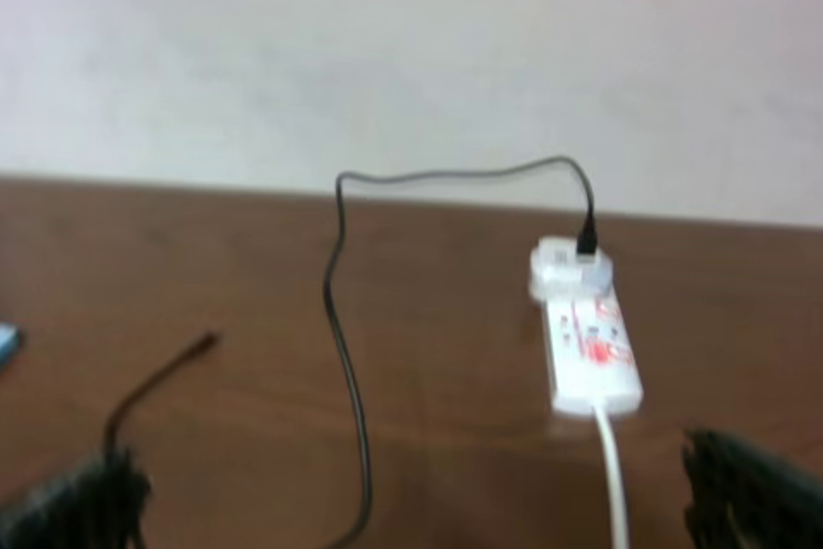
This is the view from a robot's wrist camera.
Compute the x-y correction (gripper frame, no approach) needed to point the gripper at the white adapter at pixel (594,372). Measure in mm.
143mm right / 161mm down

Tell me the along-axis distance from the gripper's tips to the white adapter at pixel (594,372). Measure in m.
around 0.280m

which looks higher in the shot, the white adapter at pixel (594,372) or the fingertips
the white adapter at pixel (594,372)

